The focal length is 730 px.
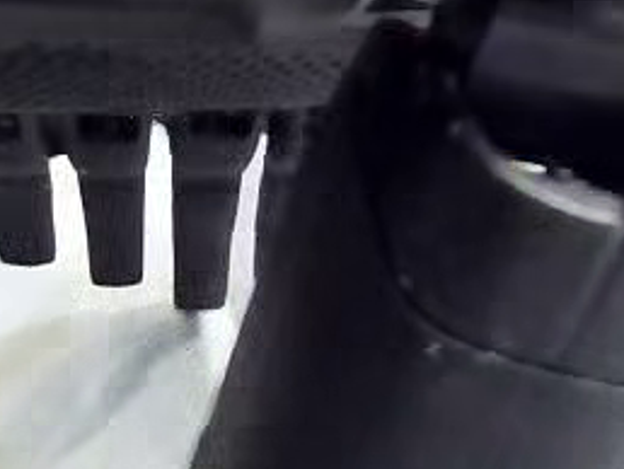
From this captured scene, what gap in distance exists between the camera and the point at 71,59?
82mm

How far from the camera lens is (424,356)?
0.049 metres

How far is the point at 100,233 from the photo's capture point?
15.2cm

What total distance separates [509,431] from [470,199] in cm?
1.6

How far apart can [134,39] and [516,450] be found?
0.041 metres

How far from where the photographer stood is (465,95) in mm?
54

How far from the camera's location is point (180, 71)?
0.087 meters

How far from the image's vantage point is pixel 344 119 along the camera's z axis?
56 millimetres

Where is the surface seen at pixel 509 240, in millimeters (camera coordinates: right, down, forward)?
(12, 1, 47)

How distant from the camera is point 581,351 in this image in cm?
4.8

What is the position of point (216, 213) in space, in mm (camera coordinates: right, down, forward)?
(-20, -4, 149)

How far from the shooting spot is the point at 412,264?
49 millimetres

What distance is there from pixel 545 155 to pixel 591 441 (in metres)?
0.020

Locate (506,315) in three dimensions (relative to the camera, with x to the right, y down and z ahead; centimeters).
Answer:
(1.2, 0.5, 4.8)

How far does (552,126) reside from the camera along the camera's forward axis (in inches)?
2.20

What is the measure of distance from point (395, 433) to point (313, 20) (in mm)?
31
